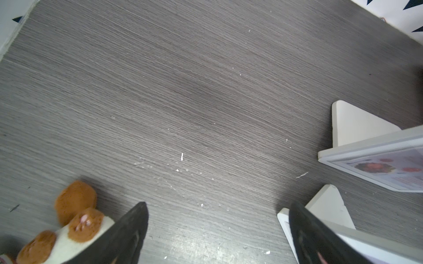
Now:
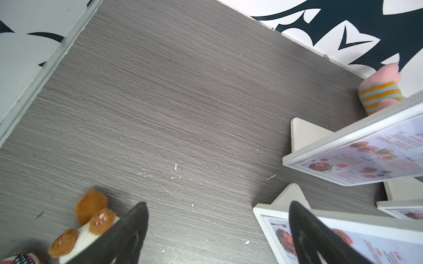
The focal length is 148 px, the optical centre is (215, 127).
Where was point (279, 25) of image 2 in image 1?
out of view
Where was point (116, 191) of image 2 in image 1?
[107, 183]
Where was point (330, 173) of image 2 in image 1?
[383, 176]
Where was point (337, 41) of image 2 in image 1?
out of view
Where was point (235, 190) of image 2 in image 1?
[256, 190]
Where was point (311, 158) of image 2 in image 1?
[365, 156]
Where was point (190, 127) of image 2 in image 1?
[202, 106]
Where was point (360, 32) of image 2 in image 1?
out of view
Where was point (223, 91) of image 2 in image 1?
[246, 61]
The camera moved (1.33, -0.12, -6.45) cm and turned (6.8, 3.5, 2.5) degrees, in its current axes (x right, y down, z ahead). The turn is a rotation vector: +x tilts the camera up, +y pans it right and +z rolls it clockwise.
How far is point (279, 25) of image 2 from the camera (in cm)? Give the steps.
Same point in image 1: out of view, so can't triangulate
Depth by eye ≈ 40.2 cm
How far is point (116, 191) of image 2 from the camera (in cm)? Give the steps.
Same point in image 1: (107, 183)
Lens distortion: small
With the camera's turn undone = (107, 183) rotated by (-6.8, -3.5, -2.5) degrees = (89, 213)
Disparity in x = 89 − 116 = -27 px
Pixels from centre = 89 − 215 = -126 px
Depth = (focal length × move right − pixels from centre × move ahead) / disparity = (148 × 1.33 − (-126) × (-6.45)) / (-27) = (196.84 − 812.7) / (-27) = -615.86 / (-27) = 22.8 cm
